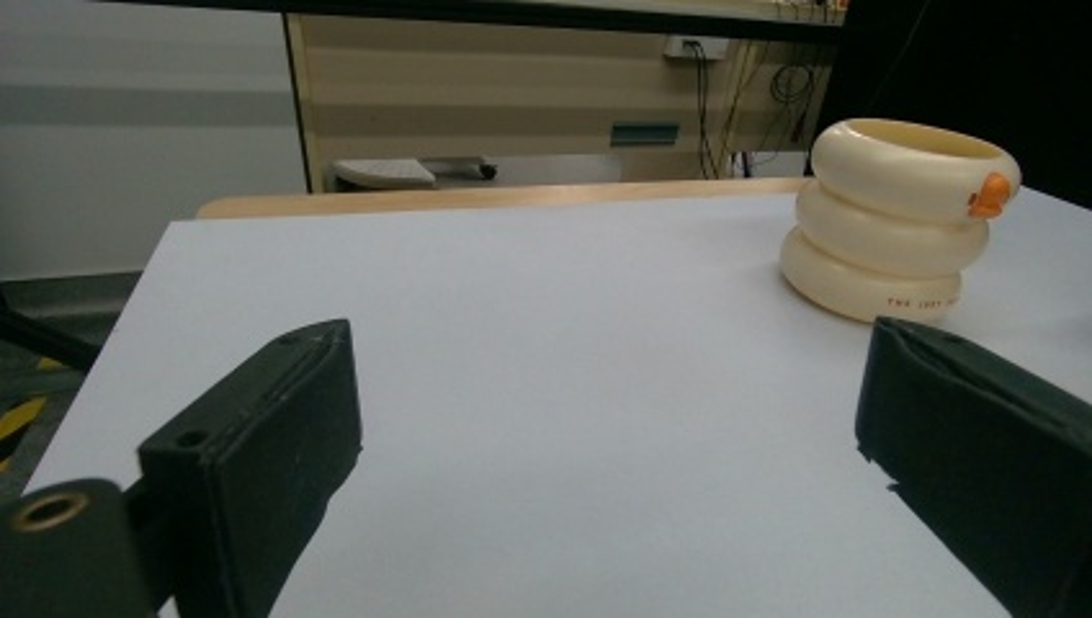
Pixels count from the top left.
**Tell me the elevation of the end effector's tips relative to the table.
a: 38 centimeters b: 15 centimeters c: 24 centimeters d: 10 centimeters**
d

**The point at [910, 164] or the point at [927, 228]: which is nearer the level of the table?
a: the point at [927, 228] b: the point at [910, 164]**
a

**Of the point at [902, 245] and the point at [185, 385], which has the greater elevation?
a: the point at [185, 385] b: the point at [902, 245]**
b

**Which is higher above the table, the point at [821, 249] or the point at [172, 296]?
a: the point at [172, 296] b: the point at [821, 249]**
b

